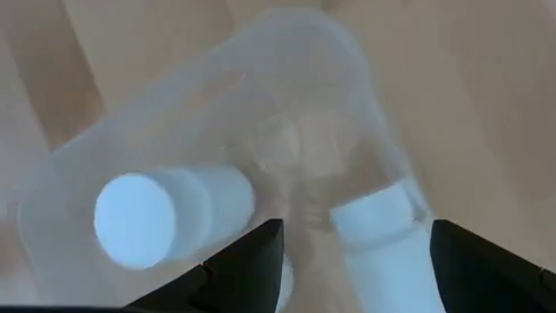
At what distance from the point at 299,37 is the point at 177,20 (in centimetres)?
7.2

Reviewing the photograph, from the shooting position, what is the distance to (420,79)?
18.6 cm

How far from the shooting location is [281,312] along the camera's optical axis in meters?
0.202

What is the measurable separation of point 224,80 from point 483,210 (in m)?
0.154

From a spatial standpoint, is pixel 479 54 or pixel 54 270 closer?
pixel 479 54

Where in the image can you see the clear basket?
(321, 68)

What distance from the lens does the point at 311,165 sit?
0.653ft

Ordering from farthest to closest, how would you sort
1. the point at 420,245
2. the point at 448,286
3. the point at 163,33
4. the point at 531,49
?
the point at 163,33
the point at 531,49
the point at 420,245
the point at 448,286

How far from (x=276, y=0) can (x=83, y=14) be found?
0.389ft

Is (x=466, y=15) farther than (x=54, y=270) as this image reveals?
No

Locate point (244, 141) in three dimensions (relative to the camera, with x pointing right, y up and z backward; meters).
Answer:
(-0.018, 0.008, -0.209)

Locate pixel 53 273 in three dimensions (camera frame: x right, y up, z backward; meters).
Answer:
(-0.138, -0.073, -0.238)

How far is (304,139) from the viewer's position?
0.200 metres

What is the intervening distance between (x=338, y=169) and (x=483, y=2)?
11.0cm

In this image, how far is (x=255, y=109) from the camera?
0.207 m

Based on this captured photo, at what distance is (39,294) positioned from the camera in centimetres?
24.0

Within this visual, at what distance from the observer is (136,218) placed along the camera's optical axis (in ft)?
0.449

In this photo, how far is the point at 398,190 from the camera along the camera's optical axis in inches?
6.23
